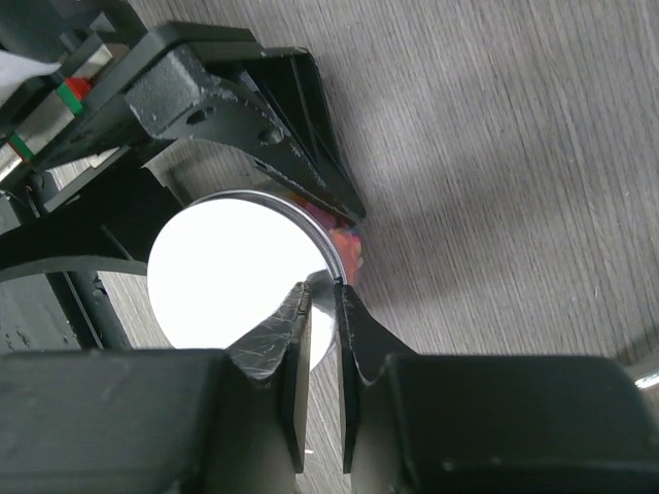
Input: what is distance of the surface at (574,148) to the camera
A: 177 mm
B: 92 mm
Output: A
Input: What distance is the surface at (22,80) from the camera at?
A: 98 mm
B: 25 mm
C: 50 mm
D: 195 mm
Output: A
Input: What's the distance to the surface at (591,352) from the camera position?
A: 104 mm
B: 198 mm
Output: B
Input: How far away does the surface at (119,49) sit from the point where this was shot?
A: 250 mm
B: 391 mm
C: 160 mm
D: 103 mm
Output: D
